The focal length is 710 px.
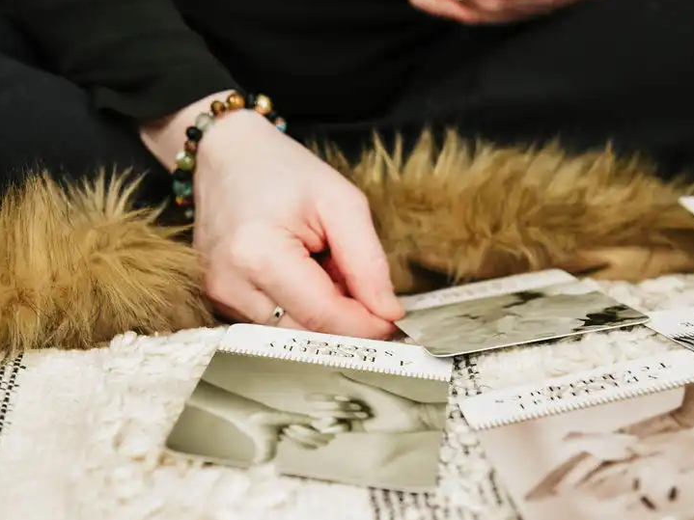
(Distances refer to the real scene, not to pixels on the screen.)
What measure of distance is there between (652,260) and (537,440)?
0.27 metres

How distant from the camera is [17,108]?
2.00ft

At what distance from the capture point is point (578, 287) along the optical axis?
1.72ft

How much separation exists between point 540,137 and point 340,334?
1.05 ft

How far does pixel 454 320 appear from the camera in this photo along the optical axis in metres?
0.49

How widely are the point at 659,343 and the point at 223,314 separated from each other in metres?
0.32

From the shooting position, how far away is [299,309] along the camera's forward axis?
0.50 m

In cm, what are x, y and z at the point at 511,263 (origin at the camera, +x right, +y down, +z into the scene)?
(13, 0, 56)

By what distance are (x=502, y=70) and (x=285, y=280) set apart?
0.34 m

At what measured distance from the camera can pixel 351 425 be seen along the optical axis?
1.26 ft

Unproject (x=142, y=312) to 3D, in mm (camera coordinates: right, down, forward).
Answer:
(-138, 35, 492)

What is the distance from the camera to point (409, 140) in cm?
68

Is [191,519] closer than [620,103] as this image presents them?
Yes

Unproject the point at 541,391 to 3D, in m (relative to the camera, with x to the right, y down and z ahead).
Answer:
(0.11, 0.08, 0.40)

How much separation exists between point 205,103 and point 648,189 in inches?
15.4

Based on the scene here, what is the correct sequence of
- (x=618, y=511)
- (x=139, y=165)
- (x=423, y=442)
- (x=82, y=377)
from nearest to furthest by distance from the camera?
(x=618, y=511) → (x=423, y=442) → (x=82, y=377) → (x=139, y=165)

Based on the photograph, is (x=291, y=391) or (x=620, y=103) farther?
(x=620, y=103)

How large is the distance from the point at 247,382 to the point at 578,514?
7.8 inches

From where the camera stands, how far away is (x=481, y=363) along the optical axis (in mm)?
444

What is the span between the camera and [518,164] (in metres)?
0.60

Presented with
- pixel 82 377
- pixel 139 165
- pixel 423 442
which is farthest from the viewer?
pixel 139 165

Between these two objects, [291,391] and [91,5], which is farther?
[91,5]

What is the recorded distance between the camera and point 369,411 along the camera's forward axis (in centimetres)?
39
